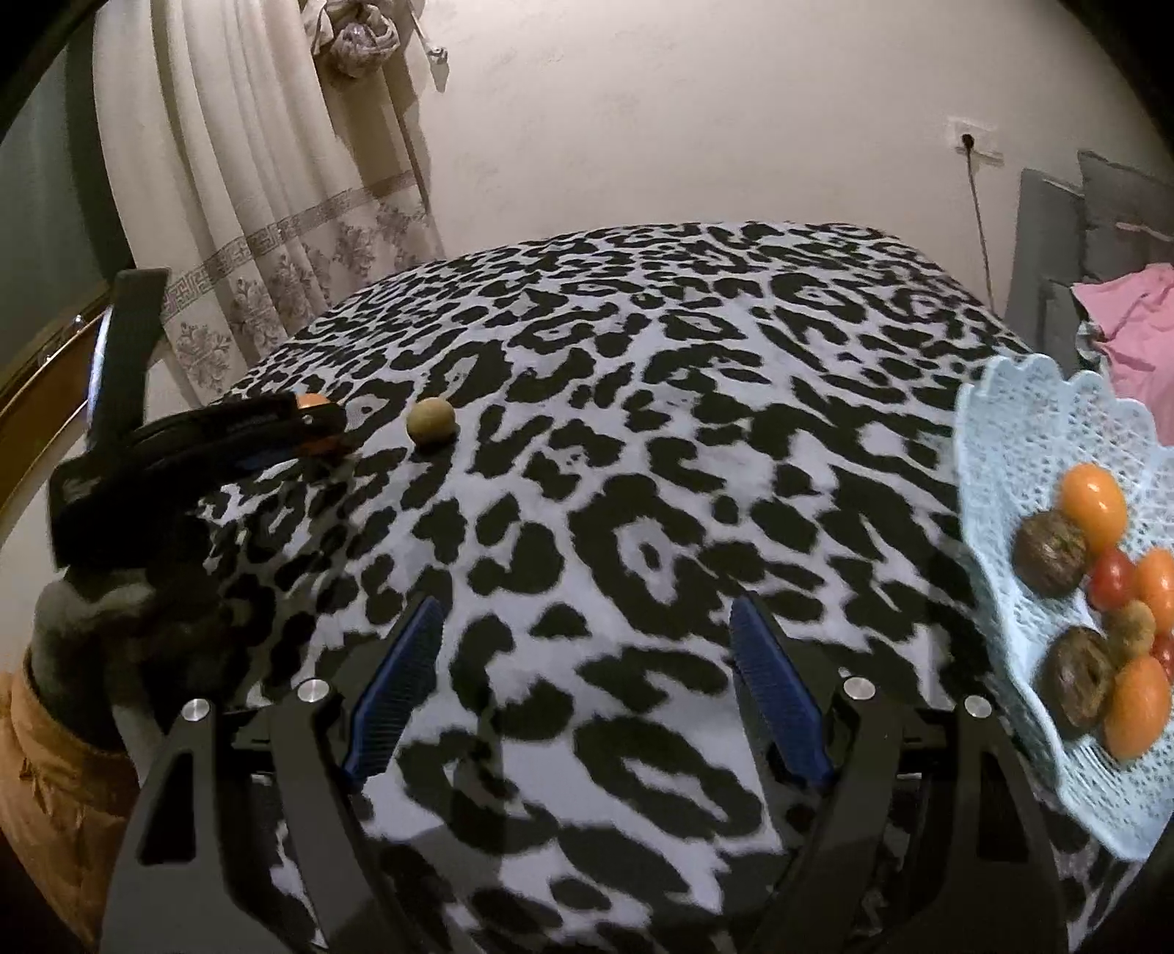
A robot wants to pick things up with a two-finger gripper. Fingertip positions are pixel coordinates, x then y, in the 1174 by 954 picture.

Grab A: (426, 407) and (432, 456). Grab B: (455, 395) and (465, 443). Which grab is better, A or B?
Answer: A

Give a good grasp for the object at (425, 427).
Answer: [[385, 461], [478, 395]]

